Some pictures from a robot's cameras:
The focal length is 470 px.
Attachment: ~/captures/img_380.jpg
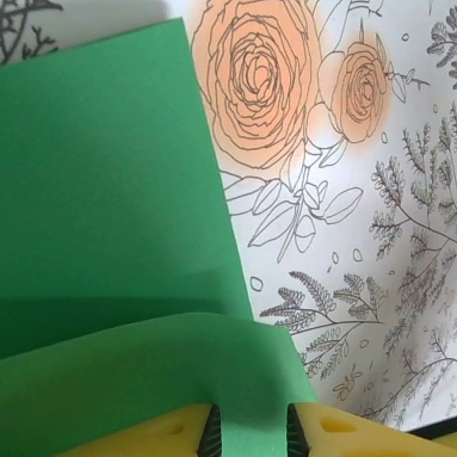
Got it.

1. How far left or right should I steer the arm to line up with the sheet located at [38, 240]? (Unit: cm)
left: 3.2 cm
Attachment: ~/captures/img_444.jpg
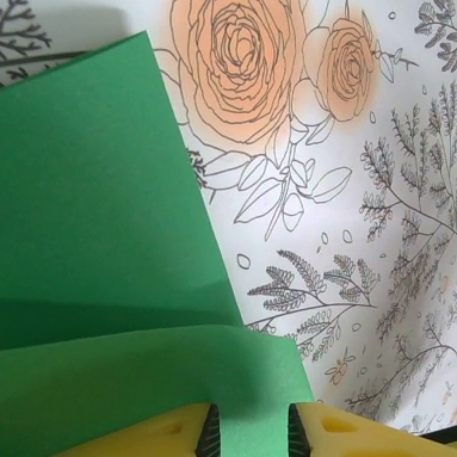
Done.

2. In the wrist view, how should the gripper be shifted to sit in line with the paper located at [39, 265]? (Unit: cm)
left: 3.3 cm; up: 3.9 cm
